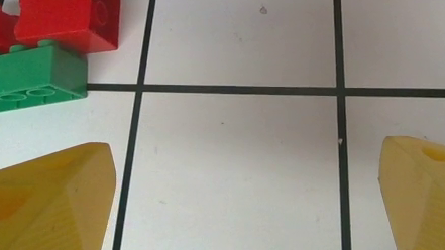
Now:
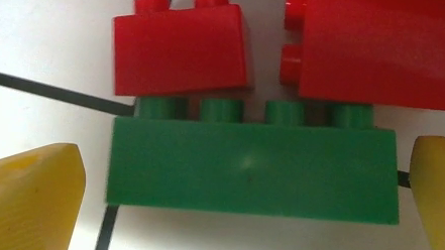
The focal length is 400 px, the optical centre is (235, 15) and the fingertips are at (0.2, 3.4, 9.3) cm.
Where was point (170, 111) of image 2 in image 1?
out of view
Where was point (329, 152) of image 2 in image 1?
[25, 60]
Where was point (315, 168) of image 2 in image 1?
[18, 68]
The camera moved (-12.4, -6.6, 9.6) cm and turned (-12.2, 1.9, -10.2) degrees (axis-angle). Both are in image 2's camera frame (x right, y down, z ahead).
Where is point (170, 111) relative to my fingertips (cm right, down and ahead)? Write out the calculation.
Match in image 1: out of view, so can't triangulate
Estimated depth ~ 9.6 cm
Right of the camera = (x - centre x) * depth / focal length = (170 - 235) * 9.6 / 400 = -1.6 cm
Down from the camera = (y - centre y) * depth / focal length = (111 - 15) * 9.6 / 400 = 2.3 cm
Offset = (right, down, depth) - fingertips = (-1.6, 2.3, 9.6) - (0.2, 3.4, 9.3) = (-1.8, -1.1, 0.3) cm
Would closing now pinch that exact spot? maybe
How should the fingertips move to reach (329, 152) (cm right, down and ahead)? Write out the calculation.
Match in image 1: (25, 60)
Lens distortion: small
Corrected for the turn = (25, 60) rotated by (12.2, -1.9, 10.2) degrees = (9, -65)
Shift in x = 9 - 329 = -320 px
Pixels from centre = 9 - 235 = -226 px
Depth = (focal length * move right - pixels from centre * move ahead) / shift = (400 * (-12.4) - (-226) * 9.6) / (-320) = (-4960 - (-2169.6)) / (-320) = -2790.4 / (-320) = 8.7 cm
Right of the camera = (x - centre x) * depth / focal length = (329 - 235) * 8.7 / 400 = 2.0 cm
Down from the camera = (y - centre y) * depth / focal length = (152 - 15) * 8.7 / 400 = 3.0 cm
Offset = (right, down, depth) - fingertips = (2.0, 3.0, 8.7) - (0.2, 3.4, 9.3) = (1.8, -0.4, -0.6) cm
Would closing now pinch that exact spot? yes
